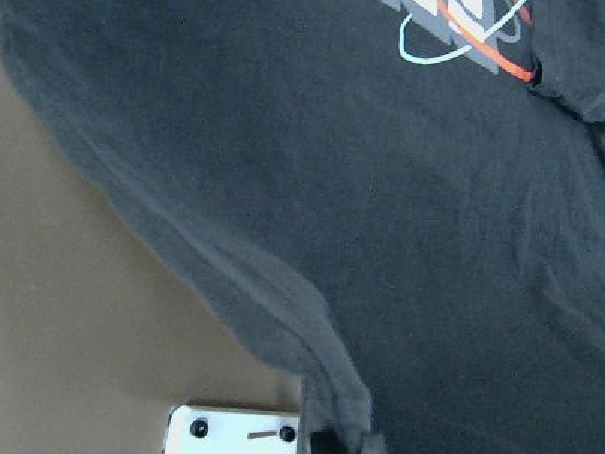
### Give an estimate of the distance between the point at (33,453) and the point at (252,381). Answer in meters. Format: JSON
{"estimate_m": 0.127}

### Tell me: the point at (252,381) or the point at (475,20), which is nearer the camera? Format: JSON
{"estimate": "point at (252,381)"}

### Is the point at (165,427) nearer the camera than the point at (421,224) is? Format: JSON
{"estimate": true}

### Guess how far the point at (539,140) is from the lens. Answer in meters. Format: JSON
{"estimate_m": 0.564}

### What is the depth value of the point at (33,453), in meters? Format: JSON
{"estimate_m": 0.357}

